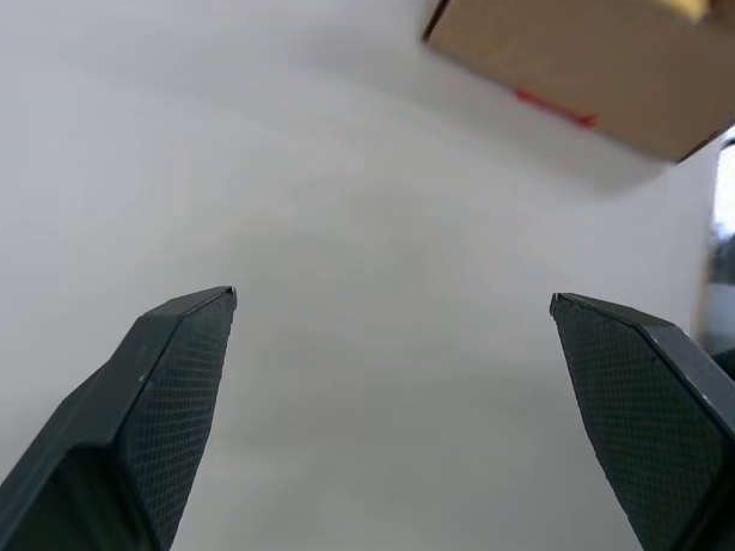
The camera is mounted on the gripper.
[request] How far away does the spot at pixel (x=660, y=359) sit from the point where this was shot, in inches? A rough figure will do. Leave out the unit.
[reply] 3
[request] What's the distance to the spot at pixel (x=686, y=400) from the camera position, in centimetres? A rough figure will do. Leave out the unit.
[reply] 6
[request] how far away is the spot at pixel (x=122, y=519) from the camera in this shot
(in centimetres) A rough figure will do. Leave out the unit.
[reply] 6
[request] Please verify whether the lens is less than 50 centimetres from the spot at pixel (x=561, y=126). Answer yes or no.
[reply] yes
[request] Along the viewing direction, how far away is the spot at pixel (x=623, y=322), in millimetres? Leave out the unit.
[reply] 78
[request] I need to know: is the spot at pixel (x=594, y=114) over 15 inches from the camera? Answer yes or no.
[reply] no
